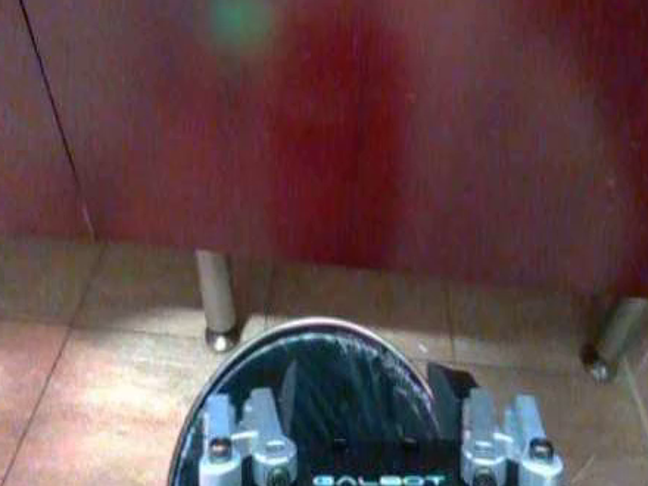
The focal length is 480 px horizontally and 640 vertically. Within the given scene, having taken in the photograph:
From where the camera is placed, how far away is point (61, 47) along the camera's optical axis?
45.6 cm

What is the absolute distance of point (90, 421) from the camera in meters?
0.69

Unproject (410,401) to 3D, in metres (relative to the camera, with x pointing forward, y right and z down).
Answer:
(0.435, 0.079, 0.108)

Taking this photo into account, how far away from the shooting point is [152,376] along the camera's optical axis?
0.73m

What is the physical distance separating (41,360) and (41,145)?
33.4cm

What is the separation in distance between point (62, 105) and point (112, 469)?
0.37 metres

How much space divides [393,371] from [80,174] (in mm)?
377

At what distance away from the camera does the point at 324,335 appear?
453 millimetres

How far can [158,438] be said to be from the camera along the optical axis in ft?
2.21

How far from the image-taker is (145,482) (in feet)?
2.09

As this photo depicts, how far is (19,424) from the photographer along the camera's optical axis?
68.4 centimetres

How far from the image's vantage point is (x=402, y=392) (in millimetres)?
439

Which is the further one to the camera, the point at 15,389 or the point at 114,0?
the point at 15,389

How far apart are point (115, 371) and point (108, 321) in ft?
0.26

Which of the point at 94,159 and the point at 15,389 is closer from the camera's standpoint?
the point at 94,159

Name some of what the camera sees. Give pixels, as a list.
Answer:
- black trash bin (335, 377)

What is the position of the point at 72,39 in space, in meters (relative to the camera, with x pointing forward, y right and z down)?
(0.450, -0.234, -0.143)
